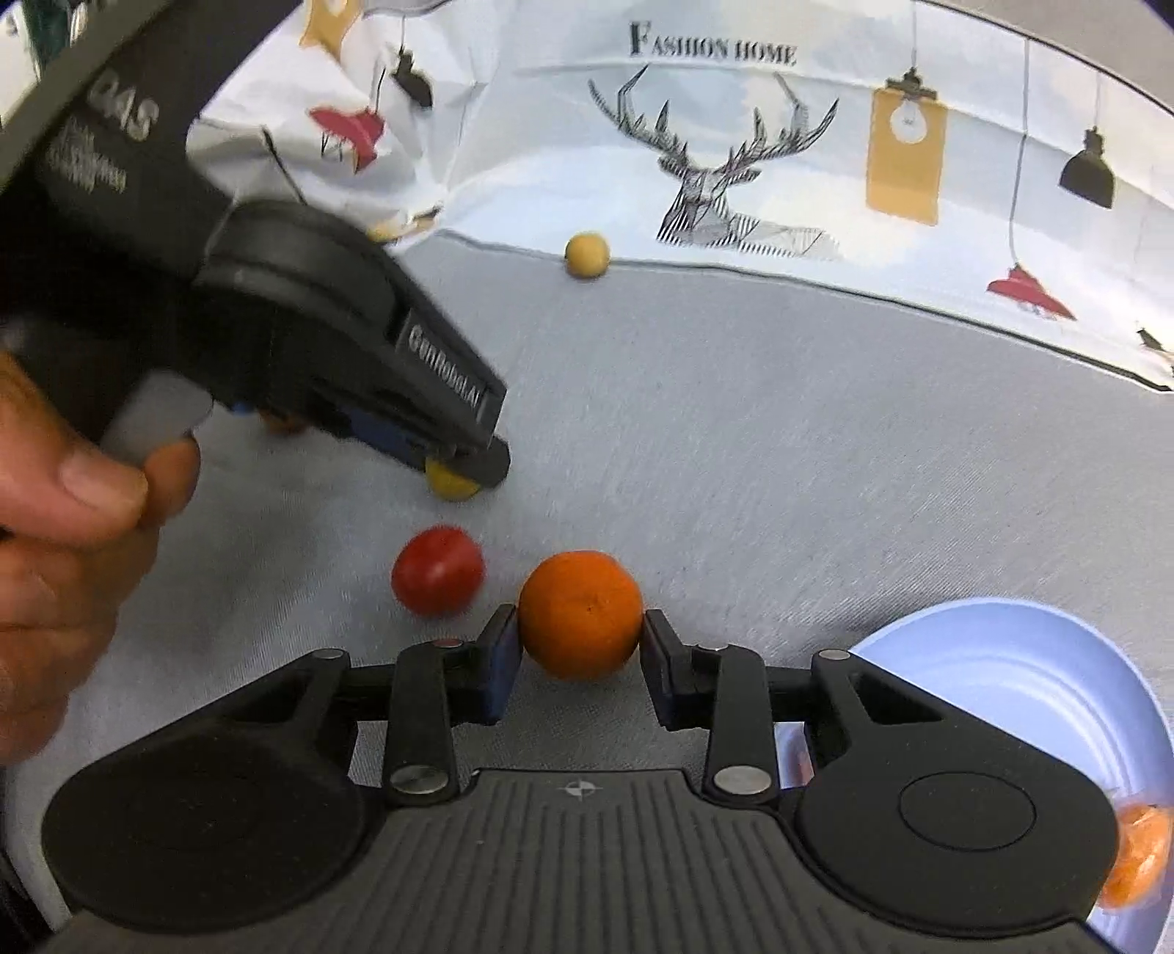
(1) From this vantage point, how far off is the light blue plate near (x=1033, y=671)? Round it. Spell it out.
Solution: Five inches.
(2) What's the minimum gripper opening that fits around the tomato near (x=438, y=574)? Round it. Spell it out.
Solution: One inch.
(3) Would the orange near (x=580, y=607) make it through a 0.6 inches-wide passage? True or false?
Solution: False.
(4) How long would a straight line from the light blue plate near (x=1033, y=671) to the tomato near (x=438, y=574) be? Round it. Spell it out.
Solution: Nine inches.
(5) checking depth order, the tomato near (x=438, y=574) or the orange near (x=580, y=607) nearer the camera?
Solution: The orange.
